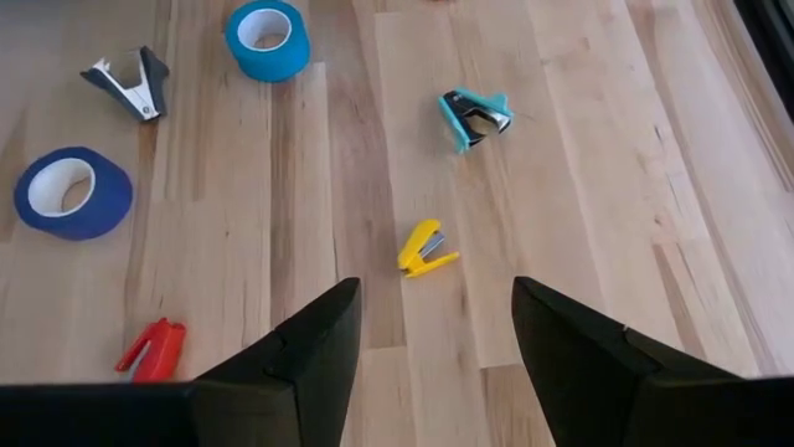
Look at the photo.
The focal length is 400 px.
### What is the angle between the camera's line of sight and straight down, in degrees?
Roughly 19°

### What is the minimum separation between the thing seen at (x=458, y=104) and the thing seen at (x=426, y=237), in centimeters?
Roughly 6cm

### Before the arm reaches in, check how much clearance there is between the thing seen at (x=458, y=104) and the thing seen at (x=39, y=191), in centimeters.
Roughly 23cm

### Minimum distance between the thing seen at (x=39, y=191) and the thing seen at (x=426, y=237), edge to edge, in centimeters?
Roughly 20cm

